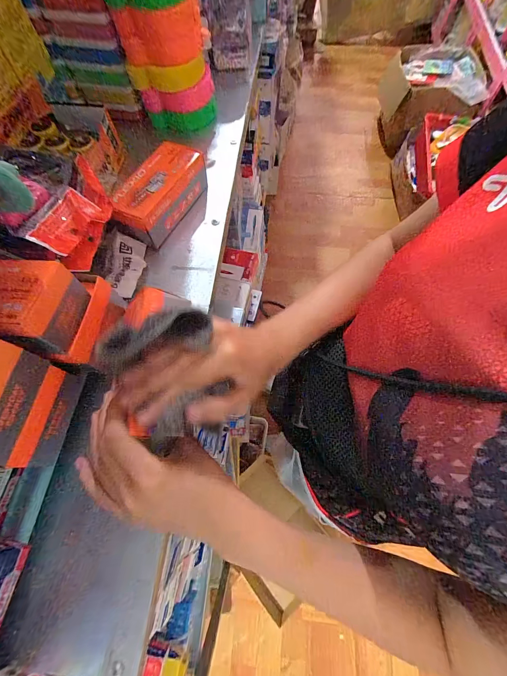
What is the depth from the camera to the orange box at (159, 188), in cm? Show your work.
Opposite edges: (195, 149), (128, 231)
Physical size across the view ≈ 13.3 cm
Size in pixels = √((195 - 128)² + (231 - 149)²) = 106 px
Focal length ≈ 290 px
Distance from the camera = focal length × physical size / size in pixels = 290 × 13.3 / 106 = 36.4 cm
